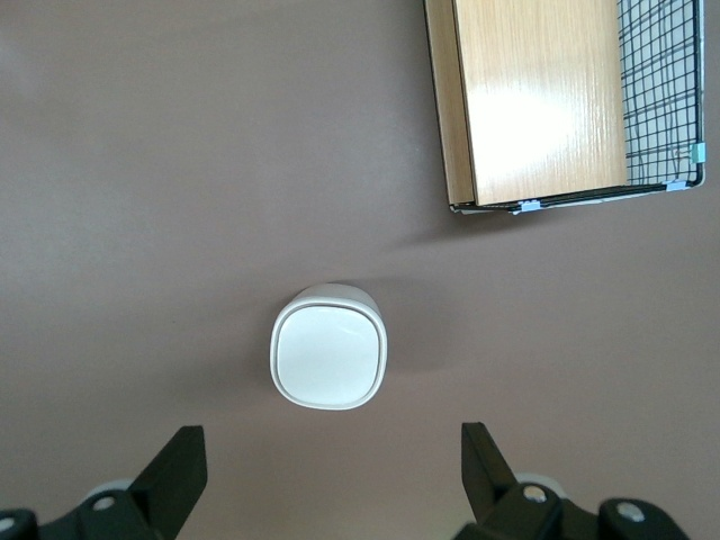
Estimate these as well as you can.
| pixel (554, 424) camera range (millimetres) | 645 |
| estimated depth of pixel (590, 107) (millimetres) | 516 |
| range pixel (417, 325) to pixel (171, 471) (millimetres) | 523 |
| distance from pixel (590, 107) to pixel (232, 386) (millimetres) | 603 |
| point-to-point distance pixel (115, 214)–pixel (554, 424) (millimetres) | 702 |
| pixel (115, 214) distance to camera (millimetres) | 595 |
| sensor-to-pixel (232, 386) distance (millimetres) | 634 |
